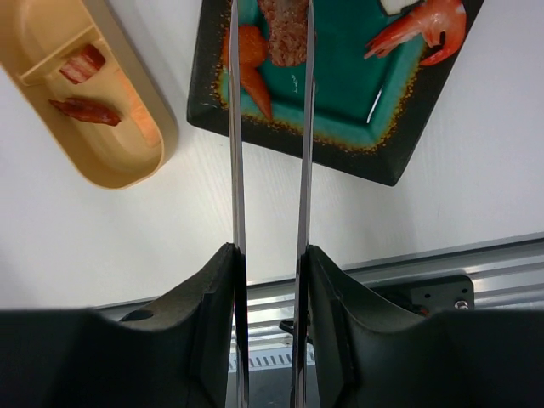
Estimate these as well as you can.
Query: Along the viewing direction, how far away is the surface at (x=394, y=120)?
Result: About 29.3 centimetres
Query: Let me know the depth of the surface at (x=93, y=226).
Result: About 40.4 centimetres
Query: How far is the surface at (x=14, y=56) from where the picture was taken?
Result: About 29.8 centimetres
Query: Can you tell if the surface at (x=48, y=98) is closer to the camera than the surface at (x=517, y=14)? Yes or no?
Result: No
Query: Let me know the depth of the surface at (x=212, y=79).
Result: About 29.3 centimetres
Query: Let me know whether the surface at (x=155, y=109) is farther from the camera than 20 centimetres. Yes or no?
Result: Yes
